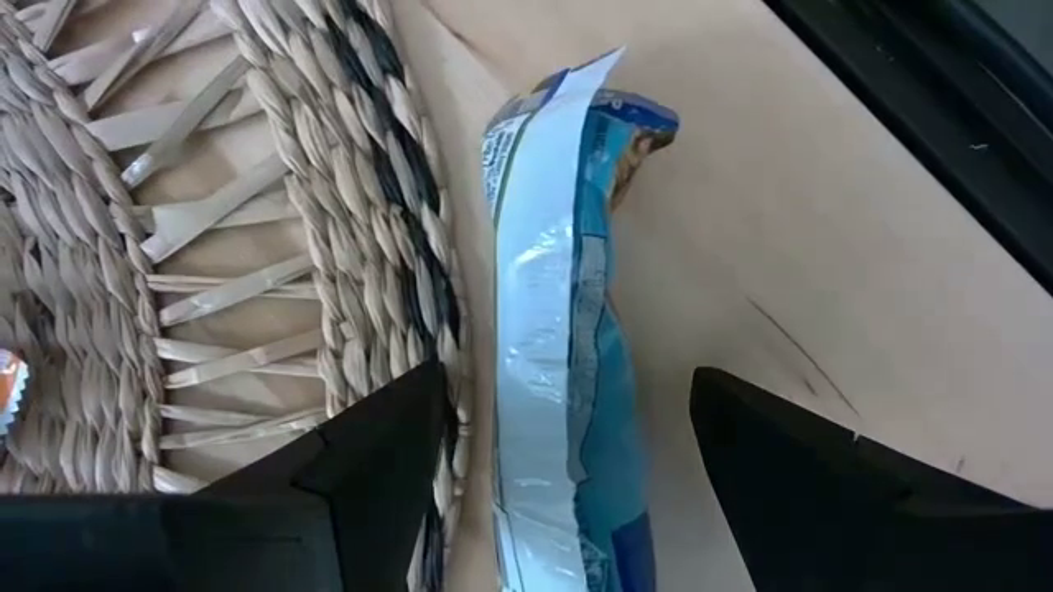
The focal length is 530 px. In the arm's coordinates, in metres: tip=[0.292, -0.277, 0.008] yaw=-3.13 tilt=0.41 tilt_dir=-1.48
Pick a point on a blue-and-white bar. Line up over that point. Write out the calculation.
Blue-and-white bar: pixel (558, 362)
Where the gripper would land: (579, 393)
Error right in the picture ≈ -0.005 m
Error up in the picture ≈ 0.008 m
Picture right, in the arm's axes = (cos(yaw), sin(yaw)) = (cos(-3.13), sin(-3.13)) = (-1.000, -0.012)
Picture up, in the arm's axes = (-sin(yaw), cos(yaw)) = (0.012, -1.000)
Move = error right × picture right + error up × picture up = -0.005 × (-1.000, -0.012) + 0.008 × (0.012, -1.000) = (0.005, -0.008) m
New position = tip + move = (0.292, -0.277) + (0.005, -0.008) = (0.297, -0.285) m
Distance to move = √(0.005² + (-0.008)²) = 0.009 m
Lined up before moving (within 0.02 m)? 0.009 < 0.02, so yes
